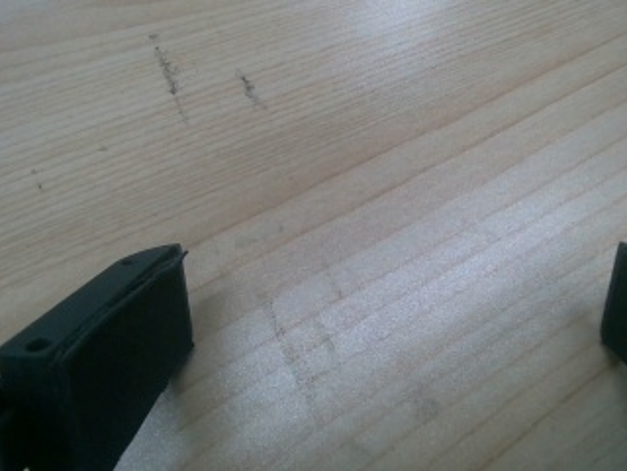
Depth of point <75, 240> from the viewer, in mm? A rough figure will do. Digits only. 112
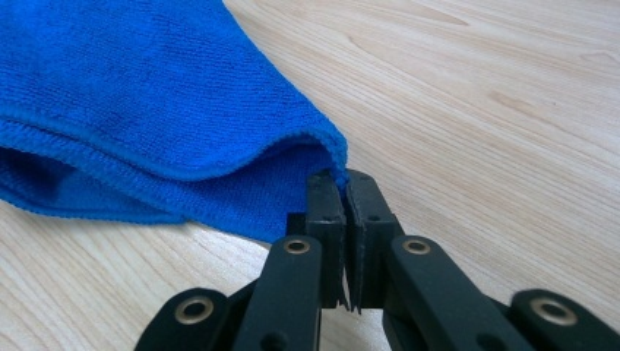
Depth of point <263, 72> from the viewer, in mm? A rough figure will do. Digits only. 135
